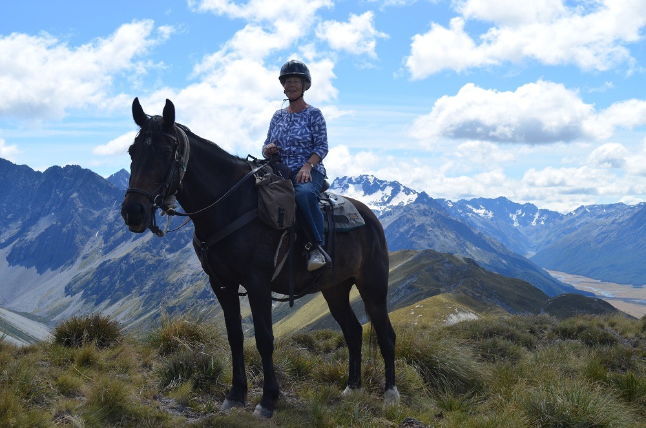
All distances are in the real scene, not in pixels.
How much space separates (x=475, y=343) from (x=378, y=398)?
5301 millimetres

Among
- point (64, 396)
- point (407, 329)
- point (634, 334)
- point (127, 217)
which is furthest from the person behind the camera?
point (634, 334)

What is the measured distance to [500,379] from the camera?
8.29 meters

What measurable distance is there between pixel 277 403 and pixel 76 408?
277cm

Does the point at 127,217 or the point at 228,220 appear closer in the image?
the point at 127,217

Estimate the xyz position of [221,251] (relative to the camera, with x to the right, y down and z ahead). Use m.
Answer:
(-1.47, 0.54, 6.55)

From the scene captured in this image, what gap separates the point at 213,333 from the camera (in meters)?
9.64

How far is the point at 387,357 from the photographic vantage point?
8.47 meters

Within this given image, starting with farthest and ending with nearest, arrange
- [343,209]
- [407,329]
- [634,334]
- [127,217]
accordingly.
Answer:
[634,334]
[407,329]
[343,209]
[127,217]

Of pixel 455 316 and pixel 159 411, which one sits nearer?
pixel 159 411

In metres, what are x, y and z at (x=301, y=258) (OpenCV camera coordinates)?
(-0.34, 0.70, 7.20)

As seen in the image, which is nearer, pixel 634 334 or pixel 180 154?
pixel 180 154

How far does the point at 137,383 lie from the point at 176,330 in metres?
2.16

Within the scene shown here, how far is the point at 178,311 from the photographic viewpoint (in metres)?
9.69

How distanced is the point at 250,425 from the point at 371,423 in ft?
5.34

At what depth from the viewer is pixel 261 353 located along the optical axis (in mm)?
6891

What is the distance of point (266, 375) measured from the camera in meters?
6.94

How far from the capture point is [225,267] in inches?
261

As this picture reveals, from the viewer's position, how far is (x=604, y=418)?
5984mm

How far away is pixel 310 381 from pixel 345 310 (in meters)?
1.50

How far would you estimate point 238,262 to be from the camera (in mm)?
6516

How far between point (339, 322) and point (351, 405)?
2.28 metres

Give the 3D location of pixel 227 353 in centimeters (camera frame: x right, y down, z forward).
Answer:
(-193, 280, 910)
